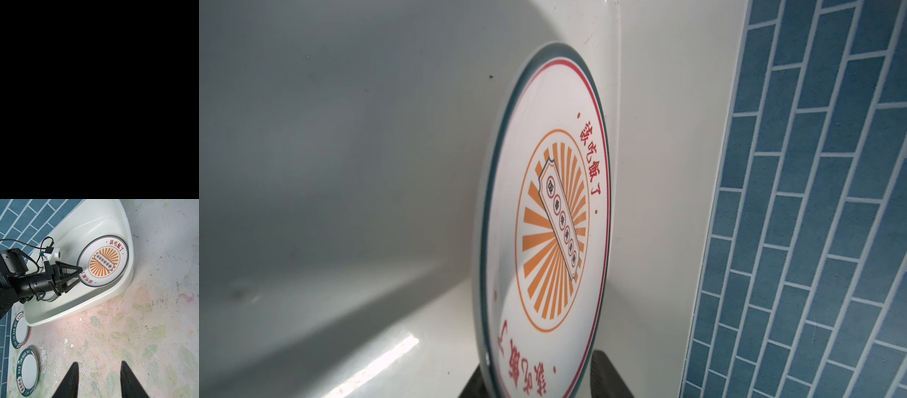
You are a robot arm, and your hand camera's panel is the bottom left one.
Operator: Which way and how far, horizontally and vertically, to line the fingers up with the orange-sunburst plate at <103, 261>? Report lengths in centimetres. Round it. Use a full sentence.
Robot: In its own frame, the gripper should go toward the orange-sunburst plate at <103, 261> by 3 cm right and 4 cm up.
Operator: Is the orange-sunburst plate at <103, 261> beyond where the jaws end up after a 21 cm advance along their pointing direction? (Y/N)
Robot: Y
